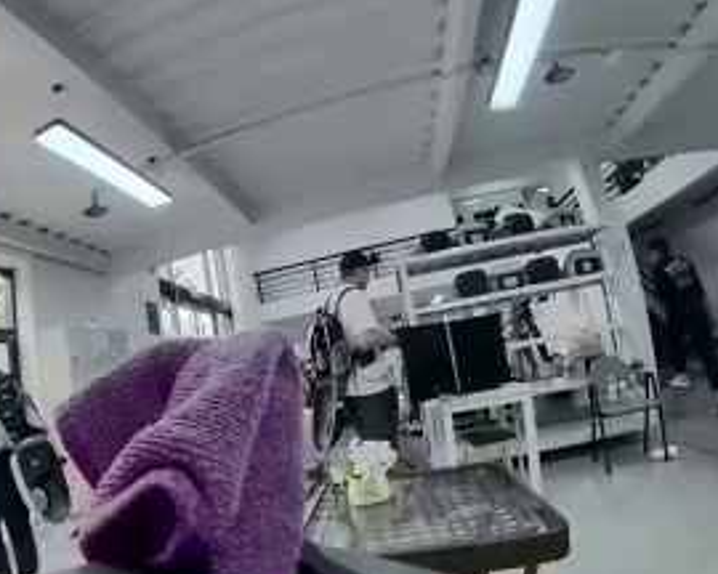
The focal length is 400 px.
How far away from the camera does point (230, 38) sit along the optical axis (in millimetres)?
2067

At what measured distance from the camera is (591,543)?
1813mm

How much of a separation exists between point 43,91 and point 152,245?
263.2 cm

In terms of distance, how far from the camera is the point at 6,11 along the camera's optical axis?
1.144m

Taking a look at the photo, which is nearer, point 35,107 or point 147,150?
point 35,107

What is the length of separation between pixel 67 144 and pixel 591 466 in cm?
429.2

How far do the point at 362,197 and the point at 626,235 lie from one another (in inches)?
102.26

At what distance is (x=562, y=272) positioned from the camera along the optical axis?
11.948 ft

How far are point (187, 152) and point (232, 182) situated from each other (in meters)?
1.018

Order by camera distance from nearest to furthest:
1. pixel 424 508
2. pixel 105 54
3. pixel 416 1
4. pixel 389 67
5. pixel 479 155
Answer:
pixel 424 508 → pixel 105 54 → pixel 416 1 → pixel 389 67 → pixel 479 155

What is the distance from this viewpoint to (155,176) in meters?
3.131

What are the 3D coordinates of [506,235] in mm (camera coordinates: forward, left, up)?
(3632, -1307, 468)

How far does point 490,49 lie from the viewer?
270.5 cm

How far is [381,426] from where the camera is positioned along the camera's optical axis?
2498 mm

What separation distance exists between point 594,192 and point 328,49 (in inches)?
122.35

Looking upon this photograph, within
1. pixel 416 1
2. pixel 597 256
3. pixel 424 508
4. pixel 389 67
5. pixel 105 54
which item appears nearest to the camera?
pixel 424 508

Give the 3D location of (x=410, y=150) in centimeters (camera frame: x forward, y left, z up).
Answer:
(392.4, -51.9, 131.1)

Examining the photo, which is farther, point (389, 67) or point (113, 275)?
point (113, 275)

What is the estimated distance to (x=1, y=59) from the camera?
1.489 metres

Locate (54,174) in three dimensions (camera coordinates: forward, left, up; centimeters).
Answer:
(258.7, 232.9, 99.4)

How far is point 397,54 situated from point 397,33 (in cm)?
20.5

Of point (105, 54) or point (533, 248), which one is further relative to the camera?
point (533, 248)

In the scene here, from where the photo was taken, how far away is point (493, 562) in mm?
758
